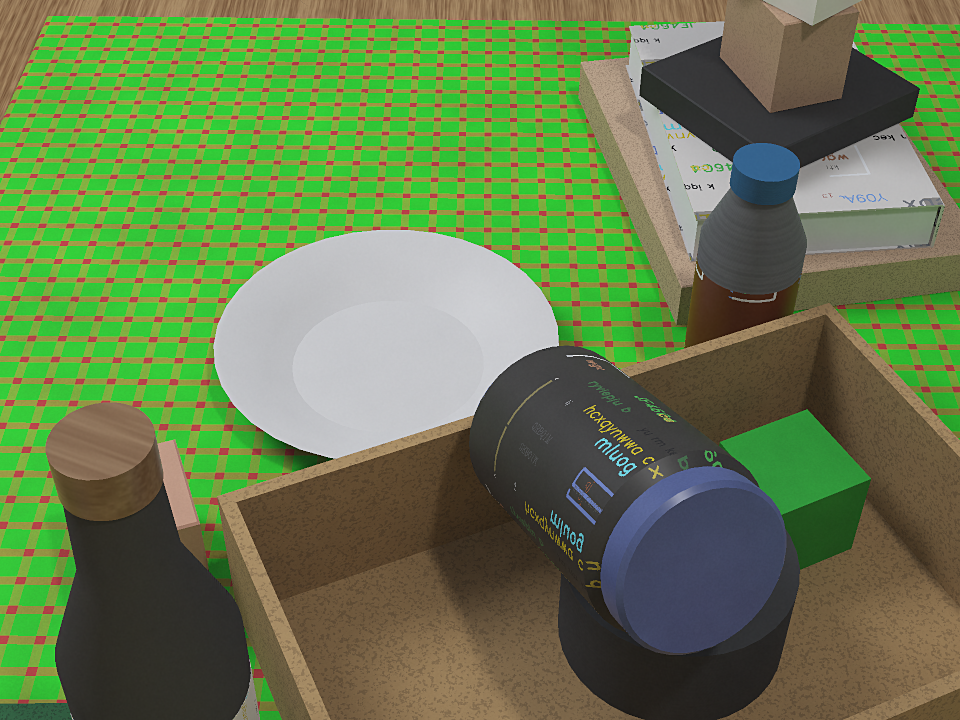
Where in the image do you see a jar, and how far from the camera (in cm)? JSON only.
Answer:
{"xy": [628, 500], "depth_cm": 50.4}

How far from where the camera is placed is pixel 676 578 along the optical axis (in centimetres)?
50.4

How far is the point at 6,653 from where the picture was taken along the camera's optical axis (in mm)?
630

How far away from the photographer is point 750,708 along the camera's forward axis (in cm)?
60.9

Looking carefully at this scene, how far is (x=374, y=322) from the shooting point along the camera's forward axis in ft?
2.566

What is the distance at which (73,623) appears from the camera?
0.444 metres

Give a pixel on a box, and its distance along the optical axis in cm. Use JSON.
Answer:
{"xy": [787, 53], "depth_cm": 77.4}

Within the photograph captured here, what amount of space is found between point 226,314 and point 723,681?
12.81 inches

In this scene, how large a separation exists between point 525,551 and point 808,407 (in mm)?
164

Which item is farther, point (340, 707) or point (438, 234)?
point (438, 234)

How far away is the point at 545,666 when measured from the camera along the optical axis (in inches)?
24.54

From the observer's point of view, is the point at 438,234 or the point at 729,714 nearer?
the point at 729,714

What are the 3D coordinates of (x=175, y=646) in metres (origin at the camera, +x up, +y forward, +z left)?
(-0.087, 0.441, 0.092)

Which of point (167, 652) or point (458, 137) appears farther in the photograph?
point (458, 137)

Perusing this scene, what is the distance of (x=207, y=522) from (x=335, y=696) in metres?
0.119

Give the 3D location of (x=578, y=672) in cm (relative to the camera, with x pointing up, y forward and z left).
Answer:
(-13.3, 61.7, -4.2)

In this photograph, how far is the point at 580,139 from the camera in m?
0.916

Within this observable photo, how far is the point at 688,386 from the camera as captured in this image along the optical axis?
0.673 m

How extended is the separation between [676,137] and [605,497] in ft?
1.187
